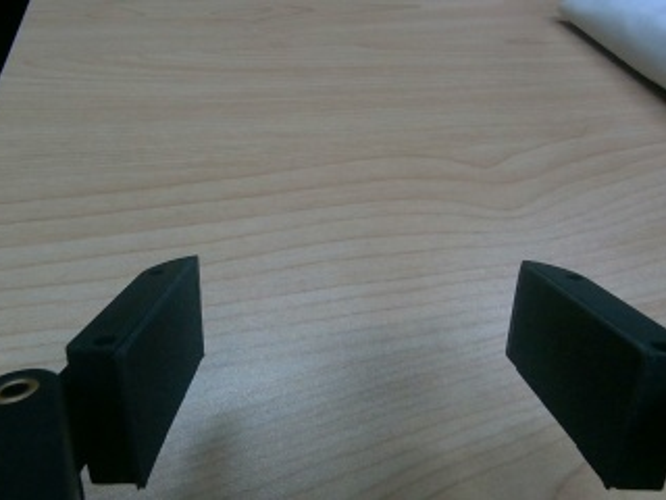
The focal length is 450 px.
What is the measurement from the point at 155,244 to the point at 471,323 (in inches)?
4.08

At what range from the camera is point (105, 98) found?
19.7cm

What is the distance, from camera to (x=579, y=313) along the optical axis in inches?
3.16

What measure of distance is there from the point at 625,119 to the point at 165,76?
22.4 centimetres

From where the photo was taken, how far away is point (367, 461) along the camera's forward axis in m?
0.110

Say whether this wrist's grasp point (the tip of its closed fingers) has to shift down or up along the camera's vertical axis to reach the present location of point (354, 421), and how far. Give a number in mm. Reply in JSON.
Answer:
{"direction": "down", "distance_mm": 37}

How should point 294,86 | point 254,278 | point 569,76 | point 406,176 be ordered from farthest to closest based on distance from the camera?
point 569,76 > point 294,86 > point 406,176 > point 254,278

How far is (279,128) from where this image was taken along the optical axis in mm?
194

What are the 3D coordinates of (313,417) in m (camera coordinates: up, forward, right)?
(-0.043, 0.115, -0.005)

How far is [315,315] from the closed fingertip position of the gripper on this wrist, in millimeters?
27

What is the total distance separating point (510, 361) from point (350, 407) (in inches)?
1.94

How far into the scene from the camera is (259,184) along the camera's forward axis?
0.557ft

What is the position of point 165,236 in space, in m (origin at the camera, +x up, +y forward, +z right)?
(0.004, 0.149, -0.056)

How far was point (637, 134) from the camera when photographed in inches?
8.57

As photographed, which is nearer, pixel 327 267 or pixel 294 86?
pixel 327 267

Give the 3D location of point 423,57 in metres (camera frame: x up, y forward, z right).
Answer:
(0.106, 0.249, 0.049)

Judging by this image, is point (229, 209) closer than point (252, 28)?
Yes

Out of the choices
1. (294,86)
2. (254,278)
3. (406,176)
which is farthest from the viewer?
(294,86)

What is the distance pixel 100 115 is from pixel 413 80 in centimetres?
15.0

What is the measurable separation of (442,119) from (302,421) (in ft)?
0.499

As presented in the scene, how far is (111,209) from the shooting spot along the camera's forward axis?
0.505 feet

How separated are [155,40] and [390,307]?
7.77 inches

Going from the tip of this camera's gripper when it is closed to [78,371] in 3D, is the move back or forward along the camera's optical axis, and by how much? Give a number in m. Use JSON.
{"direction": "back", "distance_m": 0.050}

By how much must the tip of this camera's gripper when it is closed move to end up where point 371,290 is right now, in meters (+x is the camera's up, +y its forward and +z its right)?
(-0.006, 0.030, 0.007)

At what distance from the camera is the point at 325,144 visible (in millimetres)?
189

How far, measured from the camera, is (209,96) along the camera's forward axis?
205 mm

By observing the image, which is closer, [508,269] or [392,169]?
[508,269]
